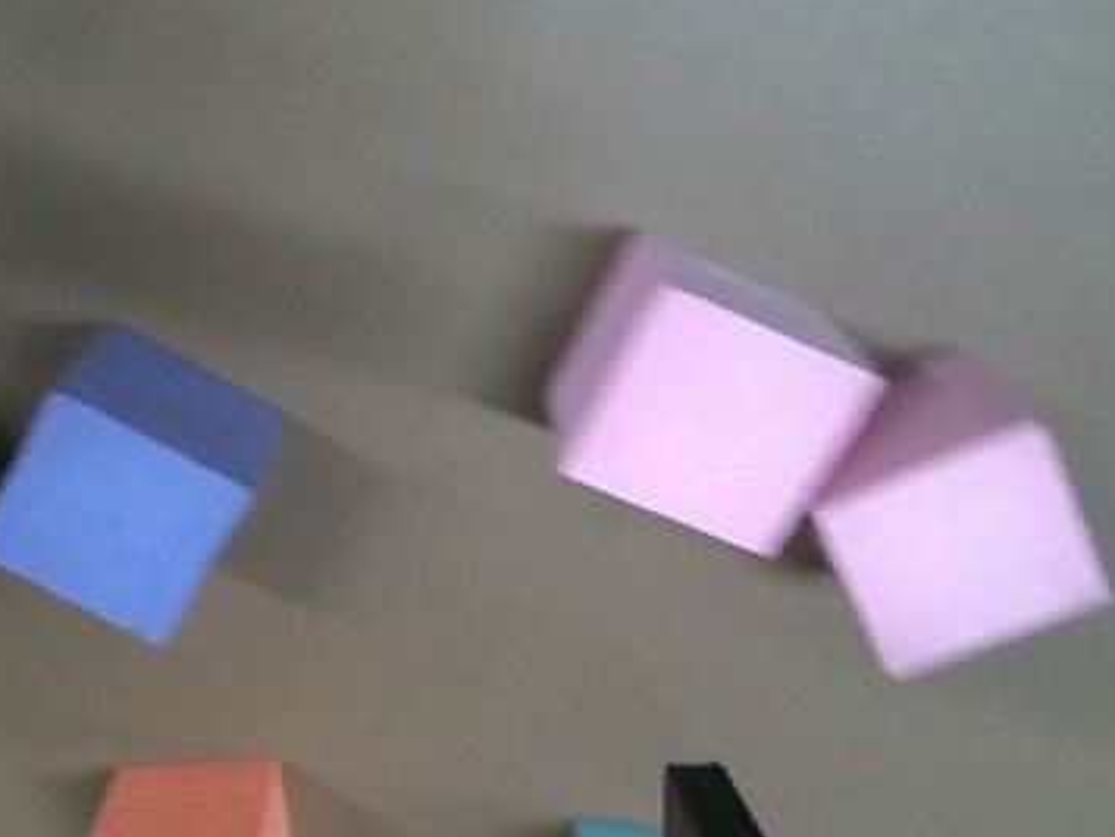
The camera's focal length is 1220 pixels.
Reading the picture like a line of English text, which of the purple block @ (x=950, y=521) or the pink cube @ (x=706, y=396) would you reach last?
the purple block
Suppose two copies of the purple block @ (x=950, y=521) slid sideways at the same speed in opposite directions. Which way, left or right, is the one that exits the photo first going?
right
